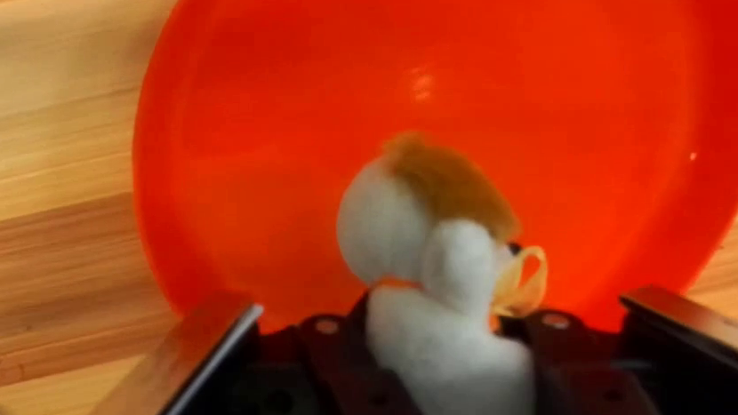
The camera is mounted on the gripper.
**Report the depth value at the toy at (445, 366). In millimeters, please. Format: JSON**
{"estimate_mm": 122}

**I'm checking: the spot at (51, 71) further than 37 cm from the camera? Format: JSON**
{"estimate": false}

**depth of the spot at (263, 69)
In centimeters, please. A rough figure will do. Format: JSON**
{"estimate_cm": 18}

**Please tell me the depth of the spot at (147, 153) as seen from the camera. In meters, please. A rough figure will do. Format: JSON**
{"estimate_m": 0.18}

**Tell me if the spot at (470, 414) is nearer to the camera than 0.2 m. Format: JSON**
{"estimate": true}

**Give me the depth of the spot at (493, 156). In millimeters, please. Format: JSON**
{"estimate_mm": 209}

